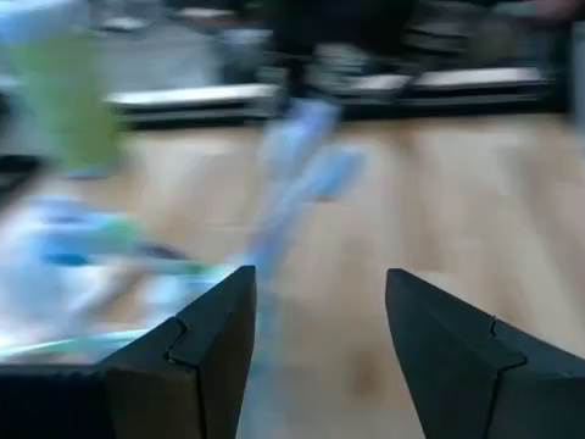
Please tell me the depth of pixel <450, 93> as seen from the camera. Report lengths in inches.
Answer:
about 22.6 in
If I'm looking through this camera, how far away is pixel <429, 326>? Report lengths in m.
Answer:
about 0.080 m
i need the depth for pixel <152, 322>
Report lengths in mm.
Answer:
about 334 mm
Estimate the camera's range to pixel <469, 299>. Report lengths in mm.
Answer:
about 313 mm
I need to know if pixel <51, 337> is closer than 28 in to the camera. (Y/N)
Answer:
Y
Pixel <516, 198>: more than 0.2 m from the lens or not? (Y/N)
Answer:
Y
